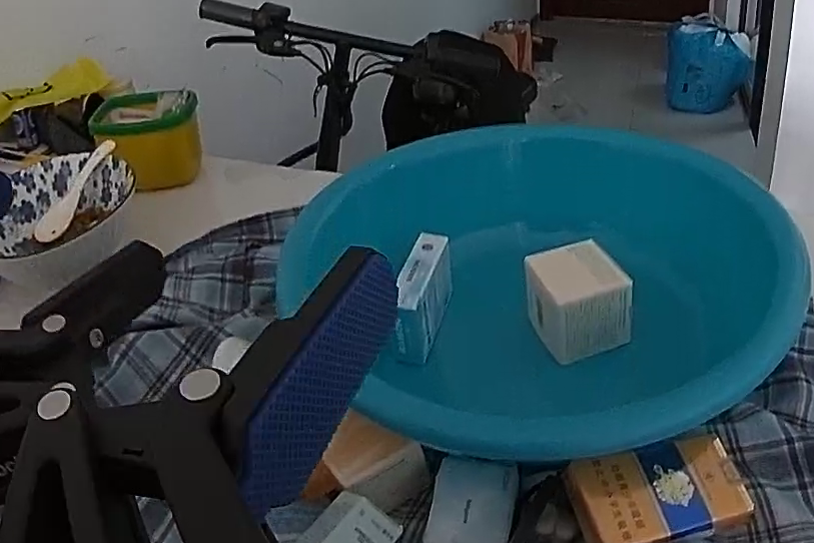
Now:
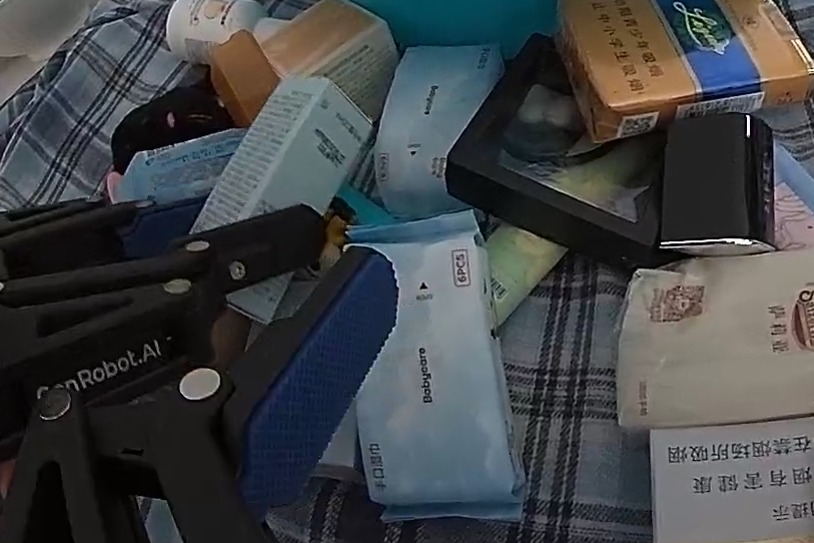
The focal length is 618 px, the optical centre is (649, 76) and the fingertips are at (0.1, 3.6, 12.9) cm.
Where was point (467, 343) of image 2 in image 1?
out of view
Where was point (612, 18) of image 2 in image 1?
[610, 483]
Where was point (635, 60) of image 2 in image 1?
[626, 516]
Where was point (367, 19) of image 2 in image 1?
[406, 441]
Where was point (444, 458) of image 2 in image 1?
out of view
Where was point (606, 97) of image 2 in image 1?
[605, 542]
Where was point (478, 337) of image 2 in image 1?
out of view
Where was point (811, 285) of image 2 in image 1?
out of view
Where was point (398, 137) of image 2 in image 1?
[443, 536]
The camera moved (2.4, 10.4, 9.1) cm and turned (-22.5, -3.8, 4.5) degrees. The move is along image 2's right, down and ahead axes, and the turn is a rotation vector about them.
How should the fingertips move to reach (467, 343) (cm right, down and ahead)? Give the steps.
Match in image 1: out of view, so can't triangulate
Estimated depth ~ 14.4 cm
Right of the camera ~ -4.7 cm
Down from the camera ~ 6.9 cm
From the fingertips = (right, down, depth) - fingertips = (-4.7, 6.9, 14.4) - (0.1, 3.6, 12.9) = (-4.8, 3.3, 1.5) cm
Is that point where the fingertips would close? no
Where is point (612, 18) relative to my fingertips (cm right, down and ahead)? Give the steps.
Match in image 1: (610, 483)
Lens distortion: too large to triangulate
Estimated depth ~ 21.0 cm
Right of the camera = (x - centre x) * depth / focal length = (612 - 649) * 21.0 / 618 = -1.3 cm
Down from the camera = (y - centre y) * depth / focal length = (18 - 76) * 21.0 / 618 = -2.0 cm
From the fingertips = (right, down, depth) - fingertips = (-1.3, -2.0, 21.0) - (0.1, 3.6, 12.9) = (-1.4, -5.6, 8.1) cm
Is that point where the fingertips would close? no
